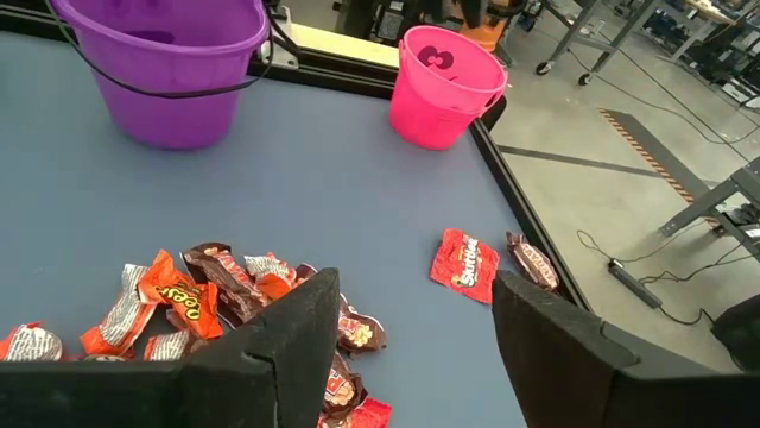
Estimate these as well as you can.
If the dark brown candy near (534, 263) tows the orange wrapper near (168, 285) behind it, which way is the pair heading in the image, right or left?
Right
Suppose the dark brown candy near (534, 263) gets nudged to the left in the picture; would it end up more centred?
Yes
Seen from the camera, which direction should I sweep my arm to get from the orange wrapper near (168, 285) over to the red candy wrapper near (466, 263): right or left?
Right
